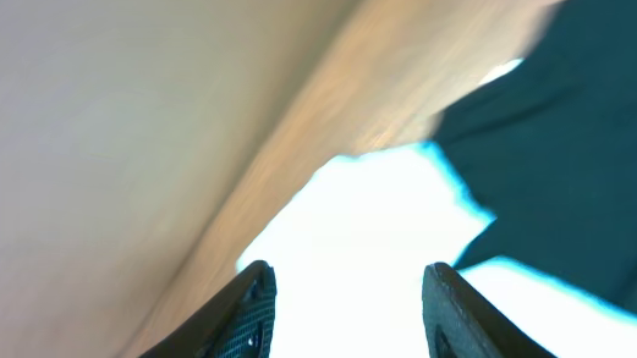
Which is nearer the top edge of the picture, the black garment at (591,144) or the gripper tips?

the black garment at (591,144)

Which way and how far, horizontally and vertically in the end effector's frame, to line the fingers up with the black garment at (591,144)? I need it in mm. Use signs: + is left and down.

(-222, 86)

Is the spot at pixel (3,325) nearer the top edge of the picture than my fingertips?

no

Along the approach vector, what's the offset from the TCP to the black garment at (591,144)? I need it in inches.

10.1

